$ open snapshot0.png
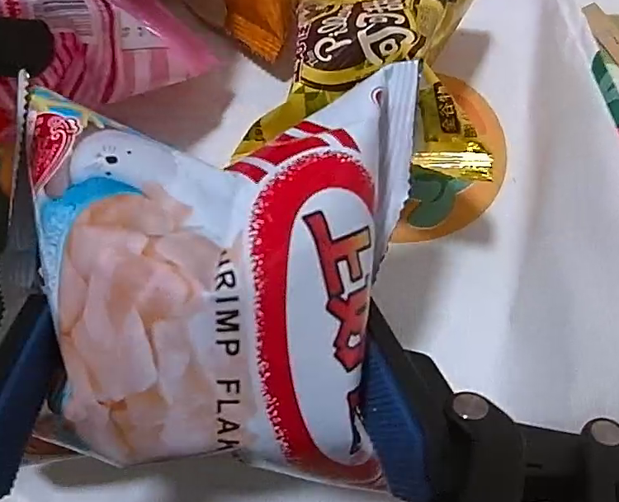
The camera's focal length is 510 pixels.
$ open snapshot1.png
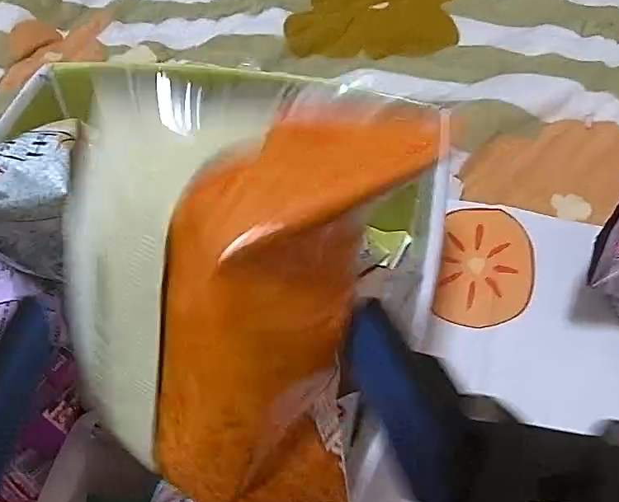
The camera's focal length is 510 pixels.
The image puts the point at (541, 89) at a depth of 23.2 inches.
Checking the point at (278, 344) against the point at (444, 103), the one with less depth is the point at (278, 344).
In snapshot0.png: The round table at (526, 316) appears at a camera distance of 6.4 inches.
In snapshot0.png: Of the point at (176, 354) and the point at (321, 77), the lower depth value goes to the point at (176, 354).
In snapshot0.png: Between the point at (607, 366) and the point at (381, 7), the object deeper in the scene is the point at (381, 7).
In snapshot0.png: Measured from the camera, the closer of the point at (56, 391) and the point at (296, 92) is the point at (56, 391).
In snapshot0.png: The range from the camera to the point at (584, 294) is 5.4 inches.
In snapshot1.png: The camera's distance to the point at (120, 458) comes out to 9.5 inches.
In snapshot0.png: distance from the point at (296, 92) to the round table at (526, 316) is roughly 4.2 inches
